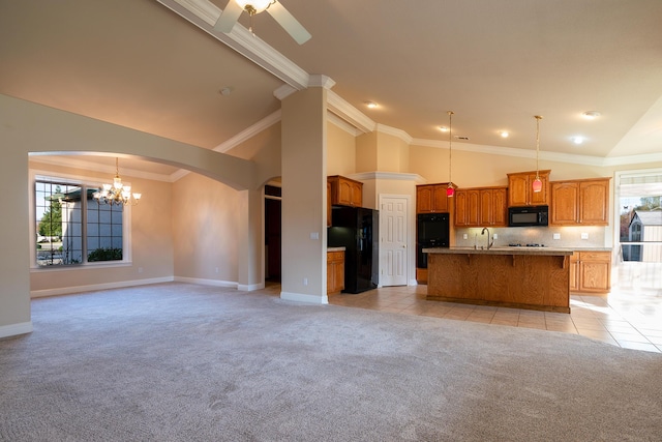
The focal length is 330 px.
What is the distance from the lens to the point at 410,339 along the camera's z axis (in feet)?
12.2

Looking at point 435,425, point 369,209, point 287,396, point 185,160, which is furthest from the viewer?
point 369,209

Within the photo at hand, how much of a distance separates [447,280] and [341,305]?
1.92 metres

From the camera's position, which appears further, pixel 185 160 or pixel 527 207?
pixel 527 207

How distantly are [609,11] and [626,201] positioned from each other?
19.1 feet

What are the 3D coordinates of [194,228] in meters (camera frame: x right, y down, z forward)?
(-3.45, 0.18, 8.48)

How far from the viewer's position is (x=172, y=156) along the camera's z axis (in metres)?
5.54

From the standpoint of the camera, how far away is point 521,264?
5293mm

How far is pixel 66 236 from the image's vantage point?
7.09 meters

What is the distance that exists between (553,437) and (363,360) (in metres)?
1.52

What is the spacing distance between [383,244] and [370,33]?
14.9 feet

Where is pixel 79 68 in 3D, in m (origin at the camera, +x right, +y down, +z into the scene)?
(-3.55, -2.14, 4.71)

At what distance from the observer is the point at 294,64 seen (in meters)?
5.43

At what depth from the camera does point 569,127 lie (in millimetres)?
5742

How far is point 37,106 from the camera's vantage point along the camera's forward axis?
13.3 ft

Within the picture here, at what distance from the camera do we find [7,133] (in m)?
3.84

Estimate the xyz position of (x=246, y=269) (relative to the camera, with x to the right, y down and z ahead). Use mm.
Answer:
(-1799, 1037, 7121)

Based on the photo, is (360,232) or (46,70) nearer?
(46,70)

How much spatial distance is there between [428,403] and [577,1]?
139 inches

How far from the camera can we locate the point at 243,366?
2.96 m

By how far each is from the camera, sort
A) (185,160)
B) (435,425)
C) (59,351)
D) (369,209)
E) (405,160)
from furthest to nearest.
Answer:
(405,160)
(369,209)
(185,160)
(59,351)
(435,425)

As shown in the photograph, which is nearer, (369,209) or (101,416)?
(101,416)

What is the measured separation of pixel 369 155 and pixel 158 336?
5.76 meters
